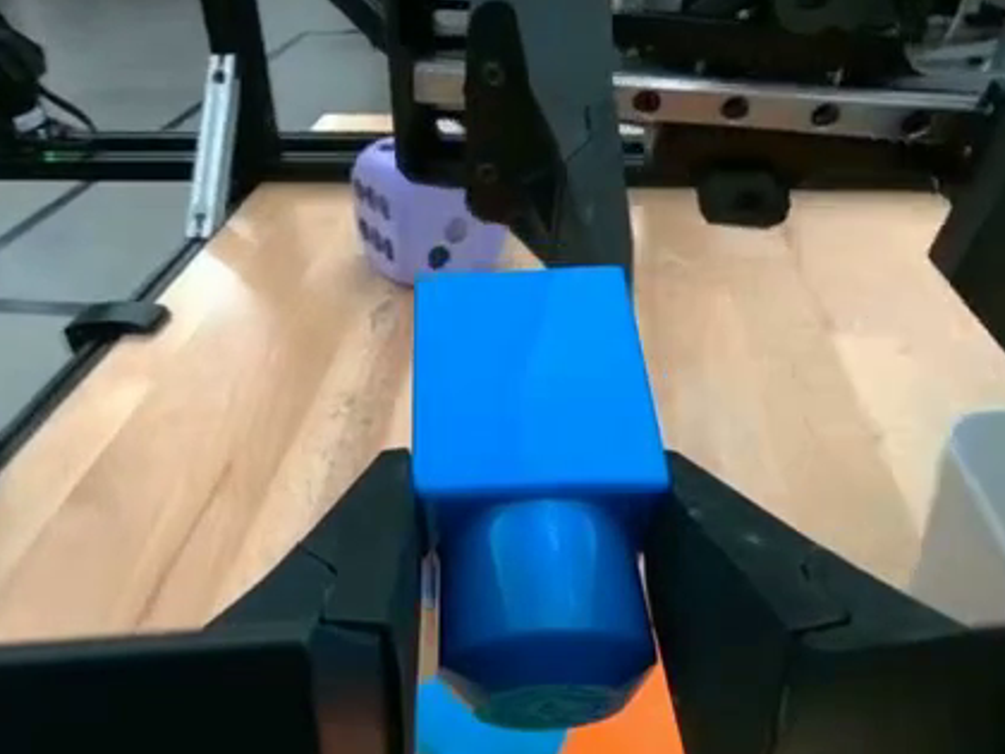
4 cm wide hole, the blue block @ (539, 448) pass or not yes
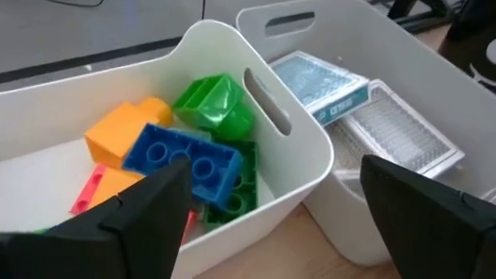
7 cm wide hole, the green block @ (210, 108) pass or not yes
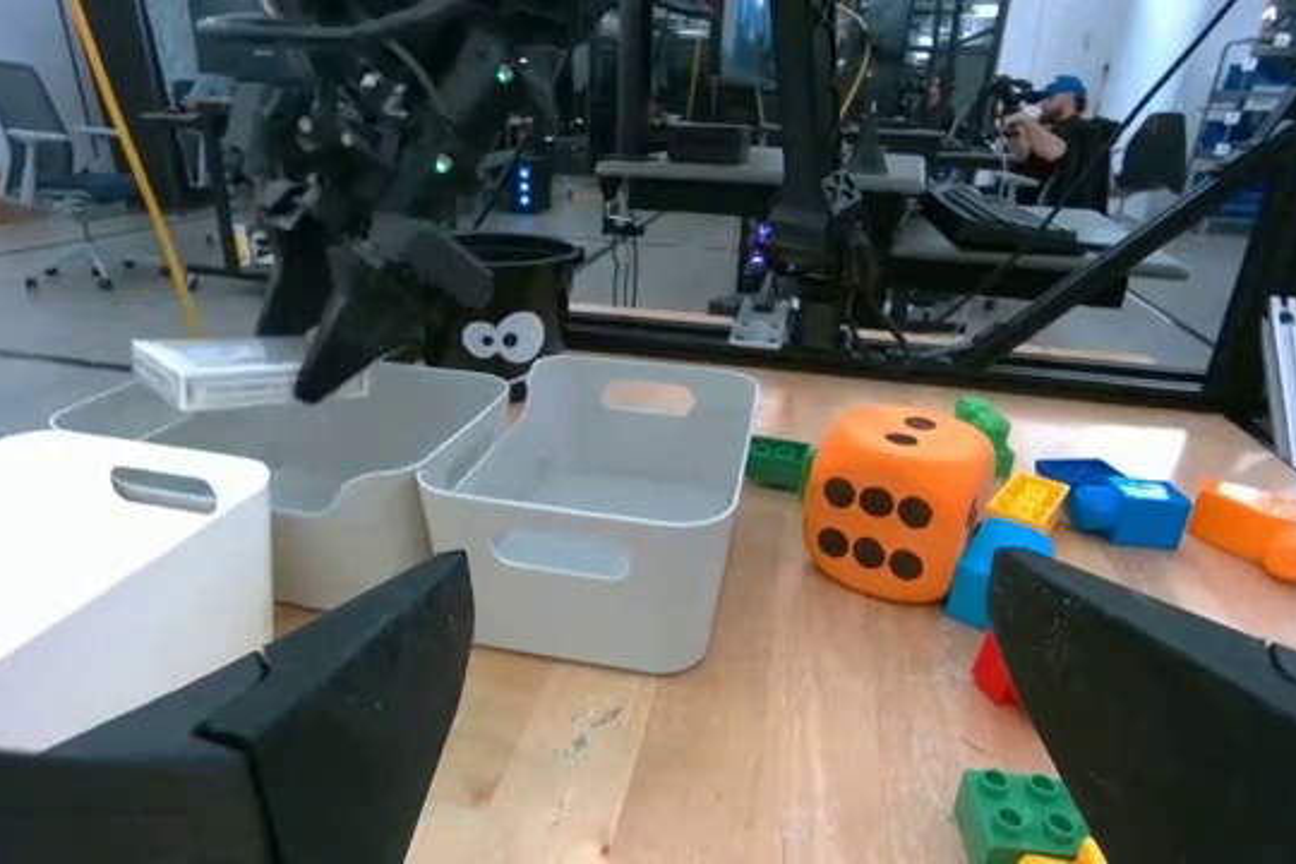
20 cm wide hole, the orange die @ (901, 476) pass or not yes
